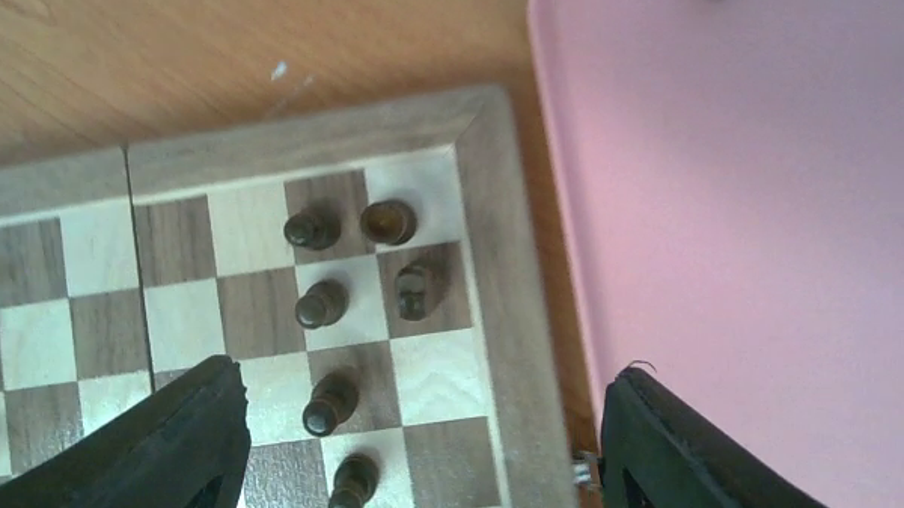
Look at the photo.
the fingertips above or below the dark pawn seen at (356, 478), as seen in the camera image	above
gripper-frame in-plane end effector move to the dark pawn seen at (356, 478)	2.4 cm to the left / 9.9 cm down
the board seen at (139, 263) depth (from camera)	21.7 cm
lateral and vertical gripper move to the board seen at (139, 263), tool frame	10.8 cm to the left / 4.7 cm down
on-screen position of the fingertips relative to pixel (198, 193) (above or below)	below
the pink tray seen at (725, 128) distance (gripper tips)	18.2 cm
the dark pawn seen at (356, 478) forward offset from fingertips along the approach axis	6.1 cm
